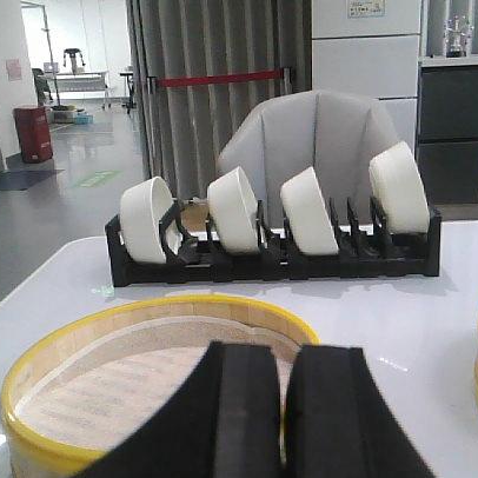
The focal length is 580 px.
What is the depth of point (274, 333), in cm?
48.3
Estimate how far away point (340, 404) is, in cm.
9.4
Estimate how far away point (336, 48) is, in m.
3.271
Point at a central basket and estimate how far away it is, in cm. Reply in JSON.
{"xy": [97, 377], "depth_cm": 46.7}
